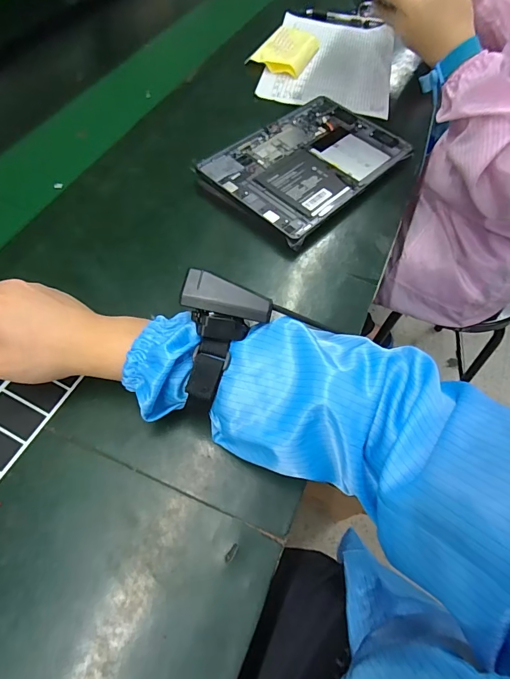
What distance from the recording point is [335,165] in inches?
19.32

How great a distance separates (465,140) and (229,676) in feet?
1.911

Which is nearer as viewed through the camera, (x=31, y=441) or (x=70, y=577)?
(x=70, y=577)

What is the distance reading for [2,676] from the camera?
235 millimetres

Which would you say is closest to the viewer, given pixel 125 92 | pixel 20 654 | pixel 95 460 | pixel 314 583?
pixel 20 654

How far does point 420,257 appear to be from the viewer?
65.6 centimetres

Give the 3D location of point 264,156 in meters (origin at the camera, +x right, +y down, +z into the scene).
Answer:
(0.012, -0.237, 0.490)

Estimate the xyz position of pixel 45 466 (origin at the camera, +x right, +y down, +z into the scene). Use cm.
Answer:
(-16.8, 10.2, 30.4)

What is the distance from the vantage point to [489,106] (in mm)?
431

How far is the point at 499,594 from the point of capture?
168mm

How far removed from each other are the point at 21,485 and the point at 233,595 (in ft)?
0.599

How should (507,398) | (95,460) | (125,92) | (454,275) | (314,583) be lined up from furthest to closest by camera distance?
1. (507,398)
2. (454,275)
3. (125,92)
4. (314,583)
5. (95,460)

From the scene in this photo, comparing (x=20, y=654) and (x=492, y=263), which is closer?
(x=20, y=654)

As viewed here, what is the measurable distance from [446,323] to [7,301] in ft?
2.381

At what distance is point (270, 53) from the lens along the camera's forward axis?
624 mm

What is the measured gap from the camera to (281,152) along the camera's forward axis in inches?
19.49

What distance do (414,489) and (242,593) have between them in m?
0.148

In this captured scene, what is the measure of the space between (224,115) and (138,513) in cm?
52.9

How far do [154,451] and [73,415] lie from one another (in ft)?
0.261

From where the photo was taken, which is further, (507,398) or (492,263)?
(507,398)

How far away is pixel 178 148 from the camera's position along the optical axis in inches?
19.99

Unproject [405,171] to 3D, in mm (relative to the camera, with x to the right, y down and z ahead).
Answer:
(199, -221, 498)

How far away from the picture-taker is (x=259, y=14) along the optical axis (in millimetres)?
721
